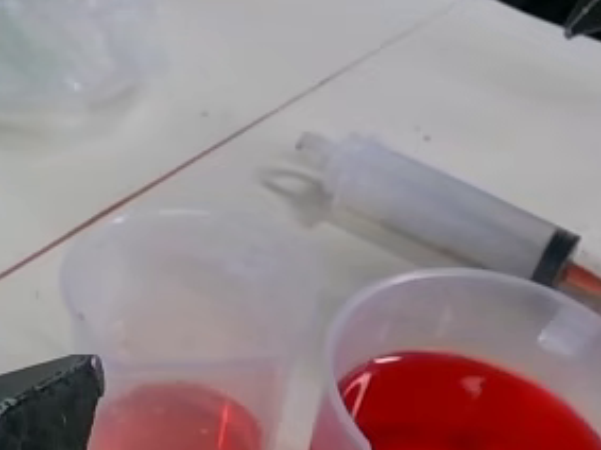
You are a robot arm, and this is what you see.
- How far away does the spot at (x=32, y=347) sit from the point where this was shot? Answer in a sentence.
- The estimated depth of the spot at (x=32, y=347) from the camera is 318 millimetres.
- Is the spot at (x=122, y=45) farther from the camera than the spot at (x=453, y=306), or is it the other way around? Answer in a sentence.
- Of the spot at (x=122, y=45) and the spot at (x=453, y=306), the camera is farther from the spot at (x=122, y=45).
- Depth to the spot at (x=376, y=251), please. Answer in a sentence.
- From the look of it, the spot at (x=376, y=251) is 412 millimetres from the camera.
- Say the depth of the spot at (x=517, y=253). Answer in a sentence.
- Seen from the camera, the spot at (x=517, y=253) lies at a depth of 399 millimetres.
- What's the distance from my viewpoint to the spot at (x=355, y=272)? Answer in a sentence.
- The camera sees the spot at (x=355, y=272) at a depth of 395 millimetres.
- What distance separates the spot at (x=400, y=425) from the camera? Answer in a sentence.
- The camera sees the spot at (x=400, y=425) at a depth of 246 millimetres.
- How far is the spot at (x=453, y=306) away from the spot at (x=400, y=425)? Answer in a sentence.
- The direct distance between the spot at (x=453, y=306) and the spot at (x=400, y=425) works out to 39 millimetres.
- Work out how far the spot at (x=32, y=347) is from the spot at (x=517, y=253). Answer in a sentence.
- A straight line from the spot at (x=32, y=347) to the spot at (x=517, y=253) would be 222 millimetres long.
